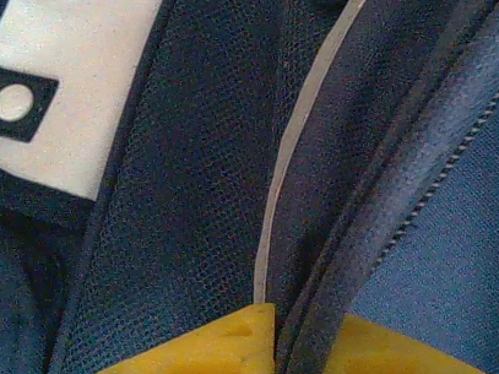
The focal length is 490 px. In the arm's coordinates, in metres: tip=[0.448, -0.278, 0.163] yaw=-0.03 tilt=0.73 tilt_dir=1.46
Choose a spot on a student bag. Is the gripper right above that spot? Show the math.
Student bag: at (471, 226)
Spot straight below the gripper: (266, 315)
Offset right in the image: about 0.065 m
Offset up in the image: about 0.027 m
Image right, in the arm's axes = (cos(yaw), sin(yaw)) = (cos(-0.03), sin(-0.03)) = (1.000, -0.030)
Image up, in the arm's axes = (-sin(yaw), cos(yaw)) = (0.030, 1.000)
Move = offset right * image right + offset up * image up = 0.065 * (1.000, -0.030) + 0.027 * (0.030, 1.000) = (0.066, 0.025) m
Goal = tip + move = (0.448, -0.278) + (0.066, 0.025) = (0.514, -0.253) m
Distance to move = sqrt(0.066^2 + 0.025^2) = 0.071 m
Lined up (within 0.02 m)? 0.071 >= 0.02, so no
